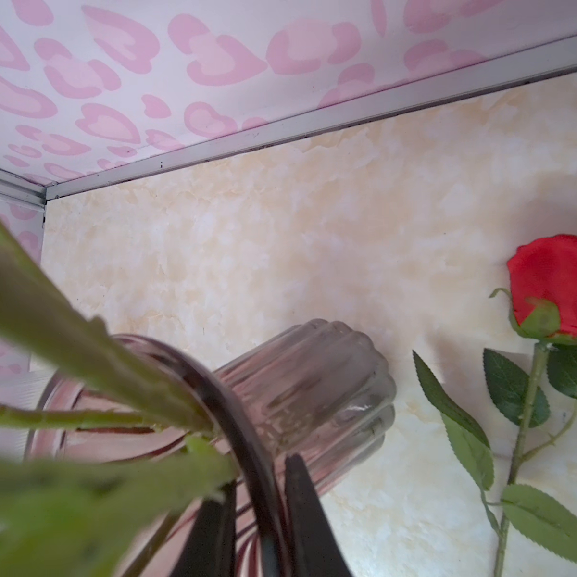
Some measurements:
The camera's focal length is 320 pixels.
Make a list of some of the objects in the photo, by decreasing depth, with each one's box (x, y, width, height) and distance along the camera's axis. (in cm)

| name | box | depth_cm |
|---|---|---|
| green leaf | [483, 349, 67, 78] | 21.3 |
| green leaf | [441, 414, 53, 76] | 21.2 |
| green leaf | [412, 351, 77, 95] | 21.0 |
| green plant stem | [493, 342, 57, 235] | 19.1 |
| green leaf | [520, 299, 40, 40] | 17.9 |

